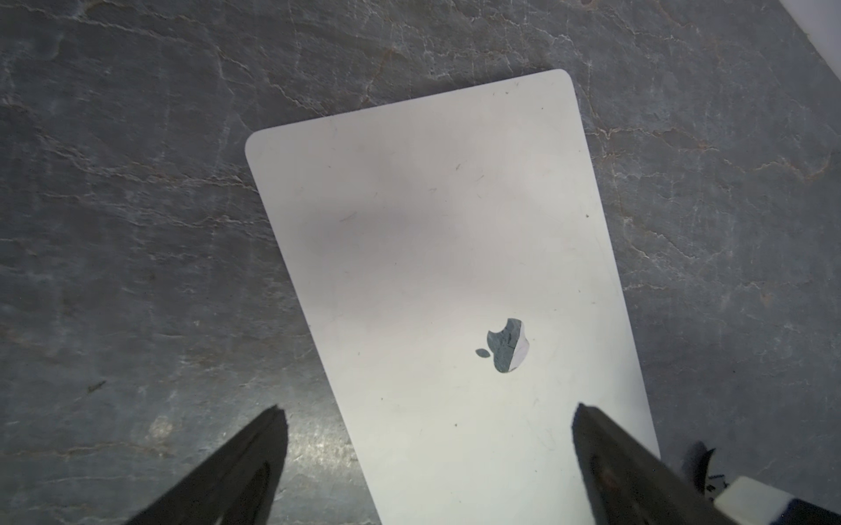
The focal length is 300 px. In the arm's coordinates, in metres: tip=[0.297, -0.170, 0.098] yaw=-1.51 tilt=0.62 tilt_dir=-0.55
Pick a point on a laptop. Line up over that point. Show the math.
Laptop: pixel (454, 254)
Where the gripper would land: (372, 357)
Gap right in the image: about 0.053 m
Gap up in the image: about 0.055 m
Image right, in the arm's axes = (cos(yaw), sin(yaw)) = (cos(-1.51), sin(-1.51)) = (0.061, -0.998)
Image up, in the arm's axes = (-sin(yaw), cos(yaw)) = (0.998, 0.061)
Move = gap right * image right + gap up * image up = 0.053 * (0.061, -0.998) + 0.055 * (0.998, 0.061) = (0.058, -0.050) m
Target = tip + move = (0.297, -0.170) + (0.058, -0.050) = (0.355, -0.220) m
Length of the move = sqrt(0.058^2 + (-0.050)^2) = 0.077 m
Lined up already (within 0.02 m)? 0.077 >= 0.02, so no
